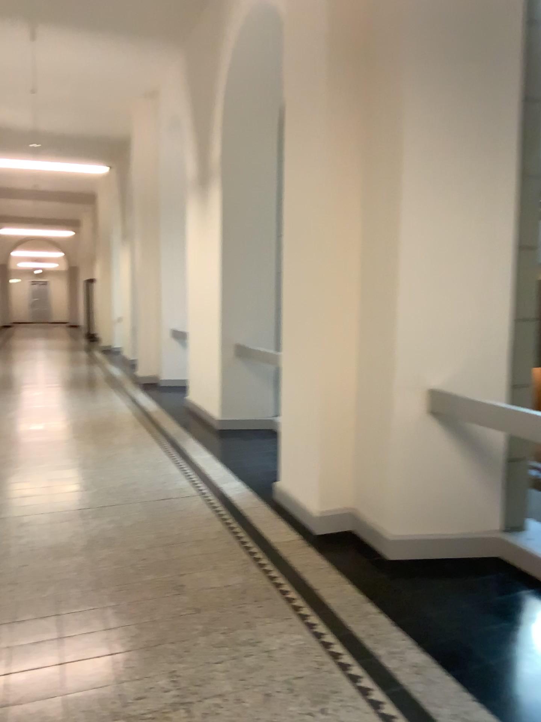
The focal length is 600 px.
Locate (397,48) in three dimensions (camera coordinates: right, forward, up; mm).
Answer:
(677, 3225, 1674)

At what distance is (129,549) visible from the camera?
3404mm

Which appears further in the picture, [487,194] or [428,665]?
[487,194]

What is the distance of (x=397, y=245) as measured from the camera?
10.7 ft

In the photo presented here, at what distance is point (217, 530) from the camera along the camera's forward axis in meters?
3.72

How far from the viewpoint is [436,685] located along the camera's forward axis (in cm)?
224

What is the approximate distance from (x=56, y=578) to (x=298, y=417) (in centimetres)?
171

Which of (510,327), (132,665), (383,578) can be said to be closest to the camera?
(132,665)

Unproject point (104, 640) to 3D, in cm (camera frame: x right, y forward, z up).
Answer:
(-70, 251, -118)

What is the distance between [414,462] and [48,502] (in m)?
2.51

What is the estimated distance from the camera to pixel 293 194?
390 centimetres

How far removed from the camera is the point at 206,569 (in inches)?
125

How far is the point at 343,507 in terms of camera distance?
3.74m

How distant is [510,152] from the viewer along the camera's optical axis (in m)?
3.20

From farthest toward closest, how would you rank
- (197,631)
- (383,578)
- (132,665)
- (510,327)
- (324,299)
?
(324,299) > (510,327) > (383,578) > (197,631) > (132,665)

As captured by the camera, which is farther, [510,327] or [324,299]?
[324,299]

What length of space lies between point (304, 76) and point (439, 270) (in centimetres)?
156

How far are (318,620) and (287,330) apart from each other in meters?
2.00

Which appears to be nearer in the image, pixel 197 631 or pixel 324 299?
pixel 197 631

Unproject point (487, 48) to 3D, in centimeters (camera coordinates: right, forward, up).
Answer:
(113, 313, 162)

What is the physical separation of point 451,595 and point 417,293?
1540 millimetres

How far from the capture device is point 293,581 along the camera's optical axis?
305 cm

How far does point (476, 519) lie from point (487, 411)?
0.87 m
